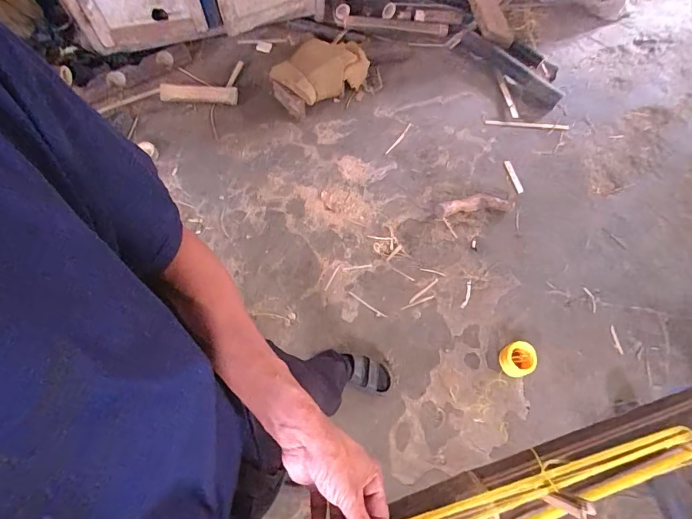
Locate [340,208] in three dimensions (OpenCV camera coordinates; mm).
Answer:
(-21, -189, 1530)

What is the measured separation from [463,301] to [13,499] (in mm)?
1317

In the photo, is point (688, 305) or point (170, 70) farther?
point (170, 70)

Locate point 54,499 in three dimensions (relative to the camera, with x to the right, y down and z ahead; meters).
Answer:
(-0.158, 0.130, 0.224)

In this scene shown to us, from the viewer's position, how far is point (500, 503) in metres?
0.39

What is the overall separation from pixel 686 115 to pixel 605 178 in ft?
1.67

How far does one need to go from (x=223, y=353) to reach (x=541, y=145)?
160.5cm

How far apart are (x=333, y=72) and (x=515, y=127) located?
758 millimetres

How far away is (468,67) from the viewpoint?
177.6cm

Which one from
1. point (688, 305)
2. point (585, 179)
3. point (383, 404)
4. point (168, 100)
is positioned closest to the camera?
point (383, 404)

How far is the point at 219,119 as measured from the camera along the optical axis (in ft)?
5.69

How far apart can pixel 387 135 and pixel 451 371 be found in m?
0.92

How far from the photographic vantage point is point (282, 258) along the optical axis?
1.46m

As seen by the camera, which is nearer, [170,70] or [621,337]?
[621,337]

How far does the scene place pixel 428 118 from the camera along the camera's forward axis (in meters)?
1.69

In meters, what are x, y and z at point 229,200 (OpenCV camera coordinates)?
(-0.443, -0.224, 1.563)

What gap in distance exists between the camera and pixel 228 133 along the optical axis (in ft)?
5.65

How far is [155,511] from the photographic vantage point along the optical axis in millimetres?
306

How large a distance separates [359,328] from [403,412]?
0.29 m

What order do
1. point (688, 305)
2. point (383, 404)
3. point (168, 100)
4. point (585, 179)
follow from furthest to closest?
point (168, 100), point (585, 179), point (688, 305), point (383, 404)

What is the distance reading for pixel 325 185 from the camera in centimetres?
156.1

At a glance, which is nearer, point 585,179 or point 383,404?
point 383,404

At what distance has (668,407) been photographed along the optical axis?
17.55 inches
